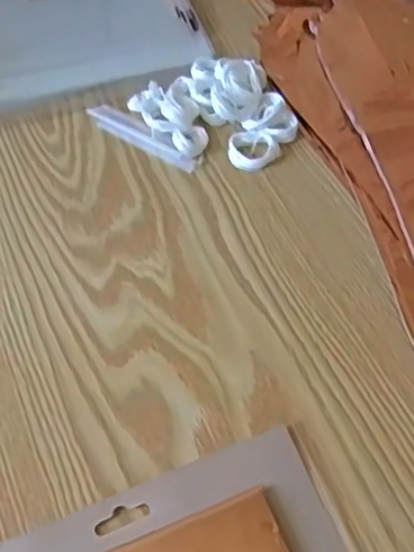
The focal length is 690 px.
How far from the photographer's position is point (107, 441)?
381 mm

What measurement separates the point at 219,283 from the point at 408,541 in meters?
0.178

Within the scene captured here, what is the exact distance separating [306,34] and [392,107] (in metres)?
0.098

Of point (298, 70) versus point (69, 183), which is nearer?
point (69, 183)

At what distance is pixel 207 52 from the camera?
0.534 metres

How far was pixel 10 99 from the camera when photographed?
0.515m

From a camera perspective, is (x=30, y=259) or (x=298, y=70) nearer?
(x=30, y=259)

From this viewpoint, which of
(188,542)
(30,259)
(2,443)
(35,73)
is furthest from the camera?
(35,73)

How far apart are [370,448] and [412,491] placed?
0.030 metres

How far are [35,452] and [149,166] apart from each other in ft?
0.672

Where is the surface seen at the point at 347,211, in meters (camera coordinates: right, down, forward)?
(0.095, -0.044, 0.464)

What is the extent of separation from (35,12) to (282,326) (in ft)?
1.106

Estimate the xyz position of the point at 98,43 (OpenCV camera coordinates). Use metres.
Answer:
(-0.087, -0.186, 0.548)

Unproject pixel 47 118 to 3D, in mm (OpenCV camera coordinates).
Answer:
(-116, -115, 504)

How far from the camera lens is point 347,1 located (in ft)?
1.823

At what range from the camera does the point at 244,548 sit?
0.346 metres

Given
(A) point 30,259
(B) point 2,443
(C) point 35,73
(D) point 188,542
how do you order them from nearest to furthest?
(D) point 188,542
(B) point 2,443
(A) point 30,259
(C) point 35,73

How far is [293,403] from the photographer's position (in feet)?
1.288

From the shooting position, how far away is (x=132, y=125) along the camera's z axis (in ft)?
1.631

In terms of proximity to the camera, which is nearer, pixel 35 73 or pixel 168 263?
pixel 168 263

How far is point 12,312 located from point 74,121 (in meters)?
0.159

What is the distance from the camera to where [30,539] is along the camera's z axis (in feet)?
1.162

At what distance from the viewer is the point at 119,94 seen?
51.7 cm
